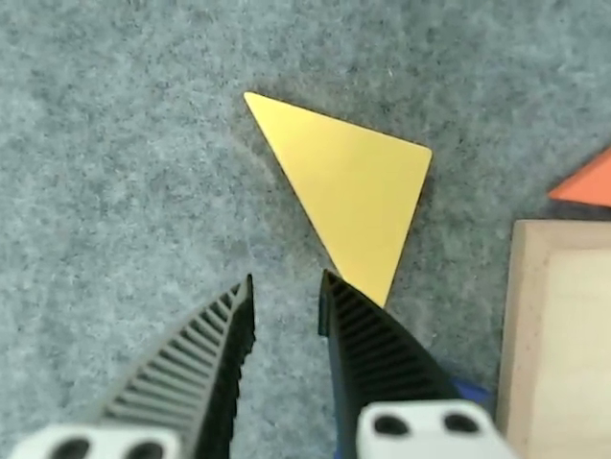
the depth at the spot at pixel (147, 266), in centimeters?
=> Roughly 16 centimeters.
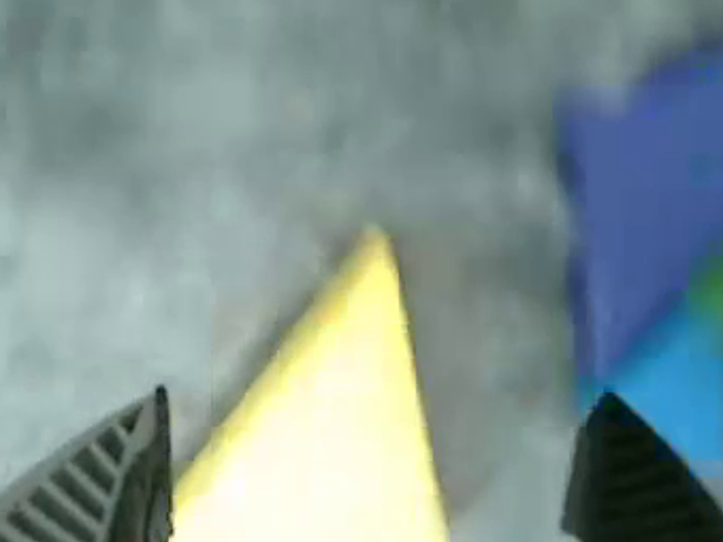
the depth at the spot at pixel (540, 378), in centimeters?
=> Roughly 17 centimeters.
